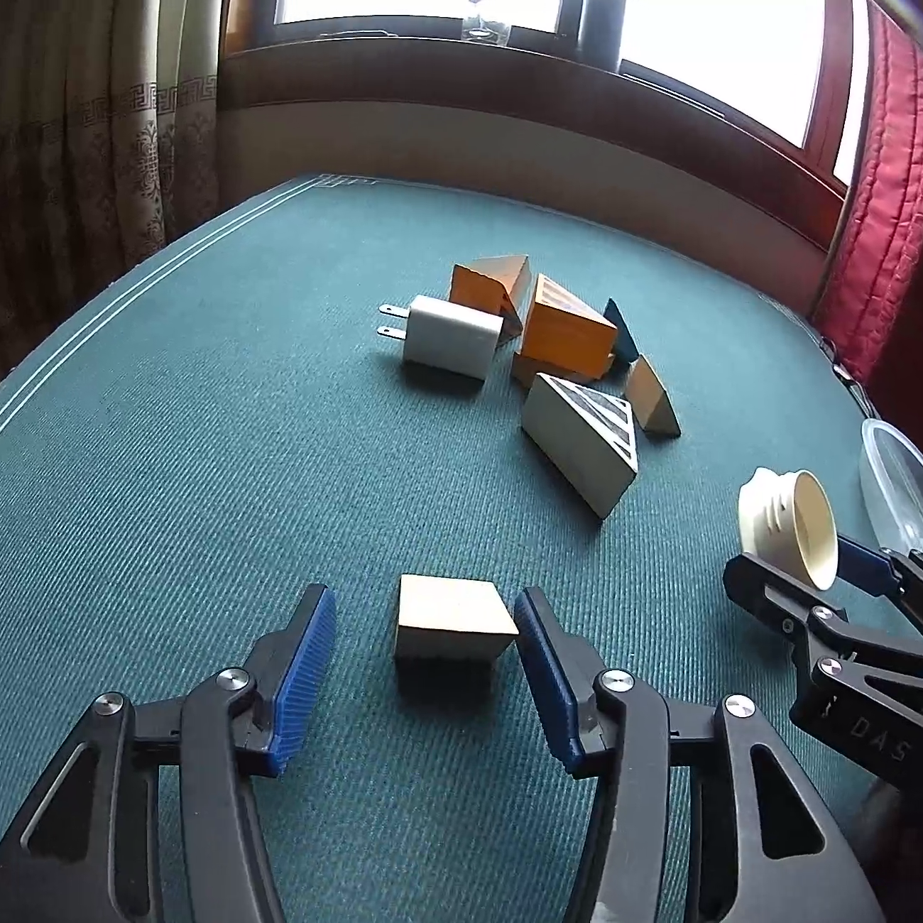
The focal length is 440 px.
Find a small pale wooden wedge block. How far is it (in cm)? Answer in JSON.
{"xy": [446, 620], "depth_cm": 10.8}
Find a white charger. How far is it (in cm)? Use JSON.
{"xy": [442, 334], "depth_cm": 19.1}
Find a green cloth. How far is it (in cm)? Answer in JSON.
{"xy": [217, 440], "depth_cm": 16.4}
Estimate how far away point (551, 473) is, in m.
0.173
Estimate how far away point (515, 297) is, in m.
0.226
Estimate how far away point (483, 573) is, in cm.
14.1
